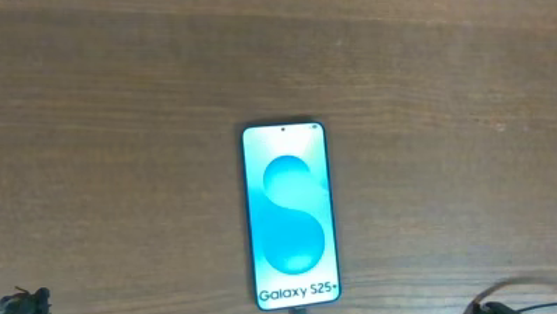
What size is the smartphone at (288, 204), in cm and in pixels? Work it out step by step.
Physical span ≈ 15.6 cm
Edge pixels: (281, 125), (299, 305)
Span in pixels = √((299 - 281)² + (305 - 125)²) = 181 px
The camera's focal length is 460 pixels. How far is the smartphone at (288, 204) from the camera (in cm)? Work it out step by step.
Distance from the camera = focal length × physical span / span in pixels = 460 × 15.6 / 181 = 39.6 cm
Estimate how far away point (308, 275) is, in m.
0.394
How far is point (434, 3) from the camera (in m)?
0.445
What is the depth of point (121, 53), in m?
0.386
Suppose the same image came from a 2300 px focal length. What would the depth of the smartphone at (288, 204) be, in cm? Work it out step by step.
Distance from the camera = focal length × physical span / span in pixels = 2300 × 15.6 / 181 = 198.2 cm
